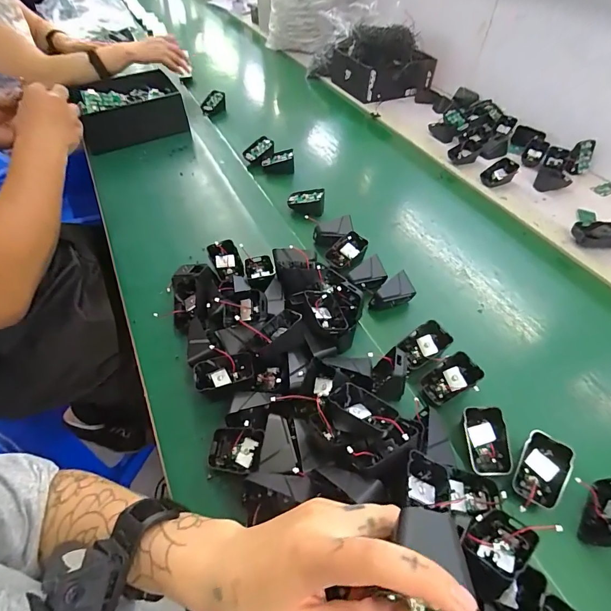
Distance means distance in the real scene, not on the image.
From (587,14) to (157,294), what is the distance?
3.308ft

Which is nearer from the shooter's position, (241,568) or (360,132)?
(241,568)

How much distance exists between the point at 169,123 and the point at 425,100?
2.380ft

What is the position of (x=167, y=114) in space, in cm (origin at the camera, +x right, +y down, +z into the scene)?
(-32.3, -44.7, 87.8)

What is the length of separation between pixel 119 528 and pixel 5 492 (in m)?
0.086

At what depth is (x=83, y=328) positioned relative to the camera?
0.612 m

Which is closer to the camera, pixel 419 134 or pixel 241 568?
pixel 241 568

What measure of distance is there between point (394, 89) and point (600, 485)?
106.6 centimetres

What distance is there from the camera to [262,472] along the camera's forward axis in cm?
36.6

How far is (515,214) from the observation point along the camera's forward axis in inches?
28.08

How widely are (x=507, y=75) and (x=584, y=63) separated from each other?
0.578 feet

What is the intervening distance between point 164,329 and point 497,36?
3.435ft

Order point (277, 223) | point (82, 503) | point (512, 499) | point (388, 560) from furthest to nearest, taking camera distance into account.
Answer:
1. point (277, 223)
2. point (512, 499)
3. point (82, 503)
4. point (388, 560)

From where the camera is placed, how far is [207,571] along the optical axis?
0.227 m

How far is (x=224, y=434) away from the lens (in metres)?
0.420

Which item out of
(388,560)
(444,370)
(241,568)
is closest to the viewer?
(388,560)

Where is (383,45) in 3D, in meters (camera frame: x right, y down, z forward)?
(0.219, -0.730, 1.040)

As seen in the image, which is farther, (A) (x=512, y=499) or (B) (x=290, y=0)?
(B) (x=290, y=0)

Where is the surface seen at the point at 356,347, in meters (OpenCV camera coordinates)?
(0.071, 0.057, 0.513)

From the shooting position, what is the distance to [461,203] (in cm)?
80.2

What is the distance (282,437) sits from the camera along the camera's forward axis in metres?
0.389

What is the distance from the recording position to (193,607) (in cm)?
22.8

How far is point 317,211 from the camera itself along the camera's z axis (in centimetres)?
71.6
